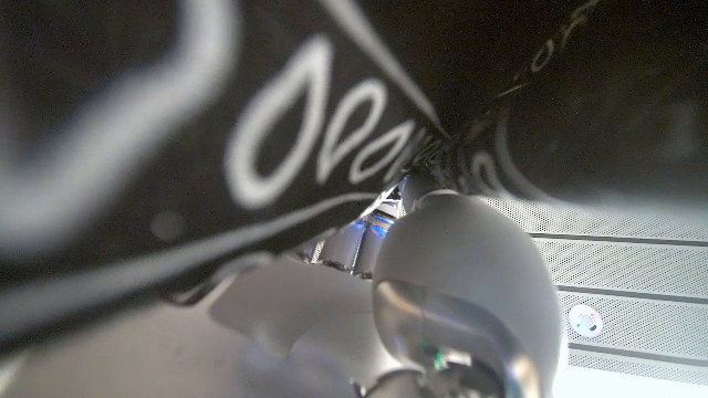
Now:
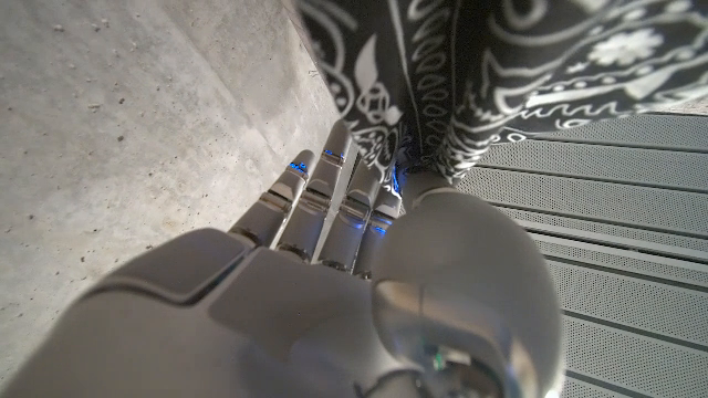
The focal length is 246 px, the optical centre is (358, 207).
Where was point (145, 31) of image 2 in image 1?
out of view
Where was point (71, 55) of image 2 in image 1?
out of view
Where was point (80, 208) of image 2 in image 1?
out of view
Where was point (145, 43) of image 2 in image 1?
out of view
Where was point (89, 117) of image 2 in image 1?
out of view
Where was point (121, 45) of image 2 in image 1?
out of view
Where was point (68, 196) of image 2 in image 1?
out of view
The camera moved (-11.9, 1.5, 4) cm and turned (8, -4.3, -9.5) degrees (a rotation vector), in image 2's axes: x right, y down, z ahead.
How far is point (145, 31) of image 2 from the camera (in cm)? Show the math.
Match in image 1: out of view, so can't triangulate
Depth ≈ 40.5 cm
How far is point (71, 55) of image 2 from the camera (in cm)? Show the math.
Match in image 1: out of view, so can't triangulate
Depth ≈ 33.3 cm
